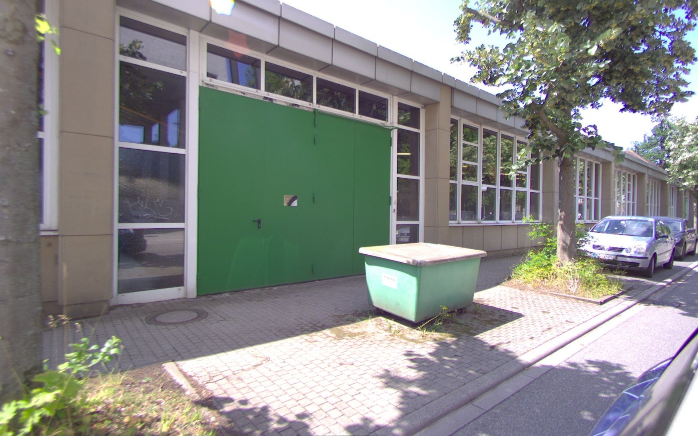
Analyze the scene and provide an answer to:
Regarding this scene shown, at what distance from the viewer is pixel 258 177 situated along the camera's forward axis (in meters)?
6.67

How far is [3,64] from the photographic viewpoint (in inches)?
74.5

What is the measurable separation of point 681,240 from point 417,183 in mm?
9702

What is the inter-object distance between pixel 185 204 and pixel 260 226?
4.52 feet

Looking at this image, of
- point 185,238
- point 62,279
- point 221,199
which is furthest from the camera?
point 221,199

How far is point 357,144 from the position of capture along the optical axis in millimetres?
8188

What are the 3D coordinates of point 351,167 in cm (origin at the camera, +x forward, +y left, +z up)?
(807, -17, 99)

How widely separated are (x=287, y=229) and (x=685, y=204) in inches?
1673

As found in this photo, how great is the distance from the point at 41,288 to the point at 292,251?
12.5 ft

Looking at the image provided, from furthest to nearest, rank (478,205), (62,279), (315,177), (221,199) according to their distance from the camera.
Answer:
(478,205)
(315,177)
(221,199)
(62,279)

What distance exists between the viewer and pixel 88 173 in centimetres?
460

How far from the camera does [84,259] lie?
4.57 metres

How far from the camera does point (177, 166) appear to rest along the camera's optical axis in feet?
19.1

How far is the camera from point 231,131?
6.28 m

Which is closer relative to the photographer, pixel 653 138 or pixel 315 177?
pixel 315 177

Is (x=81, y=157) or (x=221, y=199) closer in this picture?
(x=81, y=157)

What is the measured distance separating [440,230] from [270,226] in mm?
4685

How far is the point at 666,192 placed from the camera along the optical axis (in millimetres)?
29008

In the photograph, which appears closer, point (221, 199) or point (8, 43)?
point (8, 43)

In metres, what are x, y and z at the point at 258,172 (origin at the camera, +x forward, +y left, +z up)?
(6.64, 1.58, 0.74)

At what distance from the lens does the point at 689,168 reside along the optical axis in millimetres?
18438

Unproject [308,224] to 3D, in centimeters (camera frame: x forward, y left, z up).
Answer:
(738, 73, -21)

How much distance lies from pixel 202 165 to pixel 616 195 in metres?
21.4
